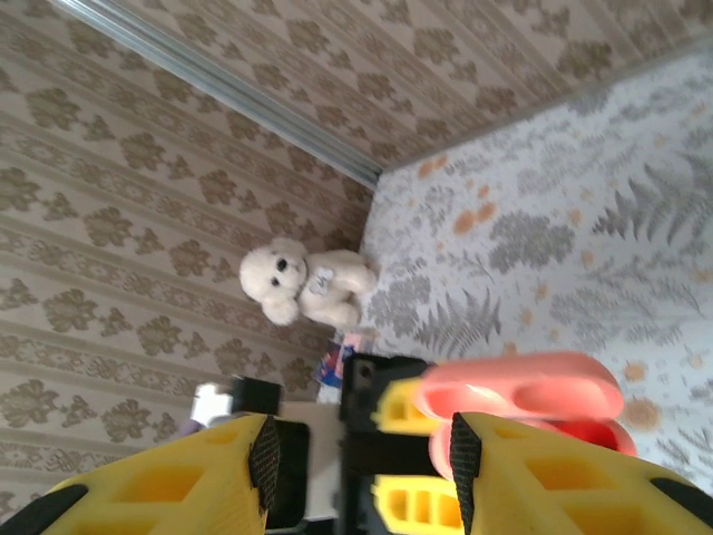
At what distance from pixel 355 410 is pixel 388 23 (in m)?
0.565

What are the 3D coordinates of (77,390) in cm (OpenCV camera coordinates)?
(-43.2, 18.9, 65.9)

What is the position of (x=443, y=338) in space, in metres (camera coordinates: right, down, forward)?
(0.118, 0.099, 0.608)

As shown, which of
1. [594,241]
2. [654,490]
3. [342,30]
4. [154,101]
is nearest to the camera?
[654,490]

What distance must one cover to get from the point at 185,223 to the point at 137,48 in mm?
304

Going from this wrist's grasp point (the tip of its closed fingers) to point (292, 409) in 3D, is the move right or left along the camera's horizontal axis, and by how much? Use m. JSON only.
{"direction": "left", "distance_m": 0.032}

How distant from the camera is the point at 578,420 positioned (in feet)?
0.401

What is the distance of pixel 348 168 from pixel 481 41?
42.6 cm

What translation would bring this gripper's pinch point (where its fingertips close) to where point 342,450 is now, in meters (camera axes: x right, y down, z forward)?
(-0.009, 0.048, 0.105)

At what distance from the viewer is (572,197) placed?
1.713 ft

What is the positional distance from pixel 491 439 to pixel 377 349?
0.646 metres

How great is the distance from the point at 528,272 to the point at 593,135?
0.186 m

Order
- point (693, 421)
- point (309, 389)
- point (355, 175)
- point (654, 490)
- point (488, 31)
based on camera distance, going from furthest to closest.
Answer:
point (355, 175) → point (309, 389) → point (488, 31) → point (693, 421) → point (654, 490)

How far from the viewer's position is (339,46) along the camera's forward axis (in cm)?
65.8

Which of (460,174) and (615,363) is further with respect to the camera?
(460,174)

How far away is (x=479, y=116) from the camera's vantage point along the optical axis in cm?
72.2

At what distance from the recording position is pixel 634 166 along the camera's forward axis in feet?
1.550

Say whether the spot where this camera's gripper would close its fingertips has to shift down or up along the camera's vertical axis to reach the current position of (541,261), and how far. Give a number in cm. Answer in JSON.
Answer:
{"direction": "up", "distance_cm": 4.3}

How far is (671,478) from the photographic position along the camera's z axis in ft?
0.205

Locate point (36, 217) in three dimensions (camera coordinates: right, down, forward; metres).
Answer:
(-0.485, -0.074, 0.645)

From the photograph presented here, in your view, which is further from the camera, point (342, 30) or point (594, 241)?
point (342, 30)

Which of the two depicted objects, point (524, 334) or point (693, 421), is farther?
point (524, 334)

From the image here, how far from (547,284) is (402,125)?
0.435 meters

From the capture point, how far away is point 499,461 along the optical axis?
6.8 cm

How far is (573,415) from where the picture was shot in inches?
4.85

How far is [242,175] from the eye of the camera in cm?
82.8

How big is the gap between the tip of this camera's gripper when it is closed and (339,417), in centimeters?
12.5
